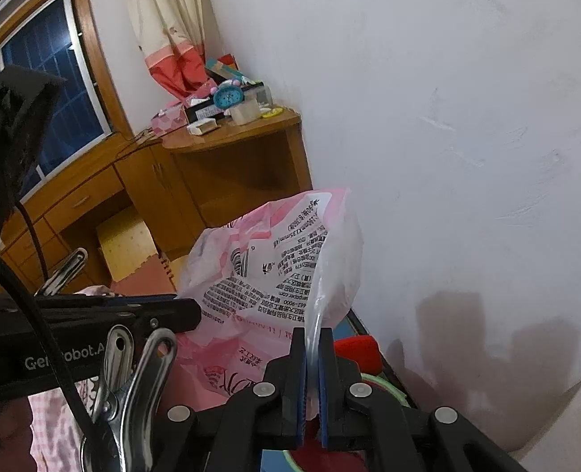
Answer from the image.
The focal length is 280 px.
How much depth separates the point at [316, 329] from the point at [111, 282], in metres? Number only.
1.618
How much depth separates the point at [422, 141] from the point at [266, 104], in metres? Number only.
0.566
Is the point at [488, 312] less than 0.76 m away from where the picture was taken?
yes
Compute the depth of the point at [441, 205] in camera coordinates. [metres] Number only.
0.346
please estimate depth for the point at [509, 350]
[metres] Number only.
0.269
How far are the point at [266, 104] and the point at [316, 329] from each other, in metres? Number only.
0.945
